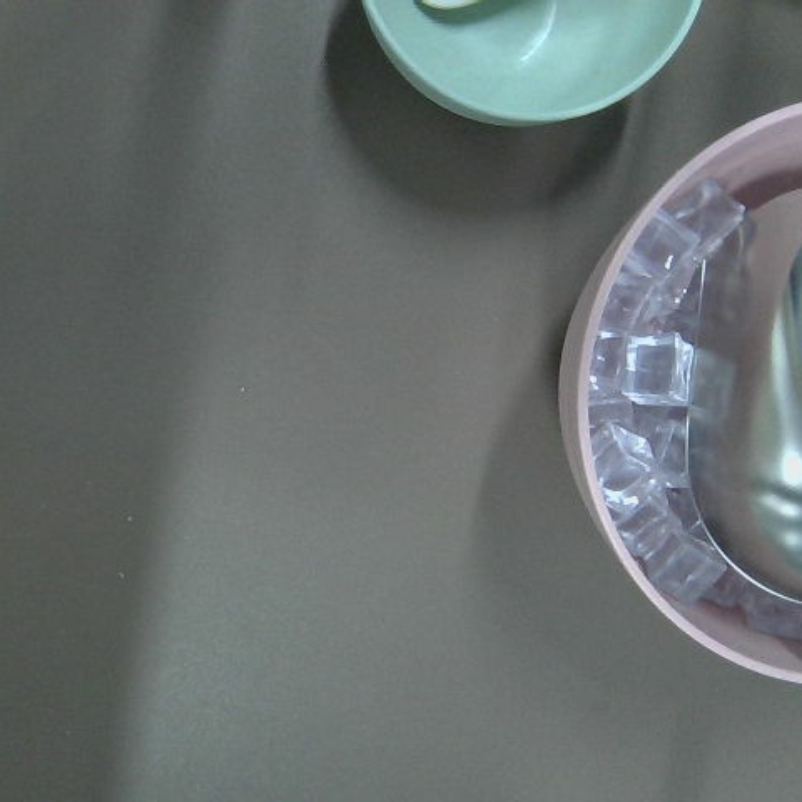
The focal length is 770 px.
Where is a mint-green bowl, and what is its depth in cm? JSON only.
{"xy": [507, 62], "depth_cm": 33.5}
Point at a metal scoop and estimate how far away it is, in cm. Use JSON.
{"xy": [777, 396], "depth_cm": 27.0}
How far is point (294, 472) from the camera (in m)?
0.34
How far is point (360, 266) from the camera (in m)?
0.34
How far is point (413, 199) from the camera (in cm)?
34.1
